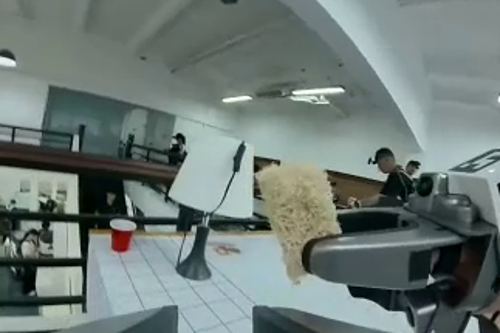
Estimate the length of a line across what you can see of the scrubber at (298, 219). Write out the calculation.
Actual size ≈ 4.4 cm
Edge pixels: (271, 226), (336, 210)
Size in the image = √((336 - 271)² + (226 - 210)²) = 67 px
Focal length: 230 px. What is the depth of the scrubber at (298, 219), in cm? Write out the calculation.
Distance from the camera = focal length × actual size / size in the image = 230 × 4.4 / 67 = 15.1 cm
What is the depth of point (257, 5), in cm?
310.2
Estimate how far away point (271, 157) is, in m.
6.828
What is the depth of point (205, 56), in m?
5.074
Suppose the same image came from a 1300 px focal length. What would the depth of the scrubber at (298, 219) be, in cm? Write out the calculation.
Distance from the camera = focal length × actual size / size in the image = 1300 × 4.4 / 67 = 85.4 cm
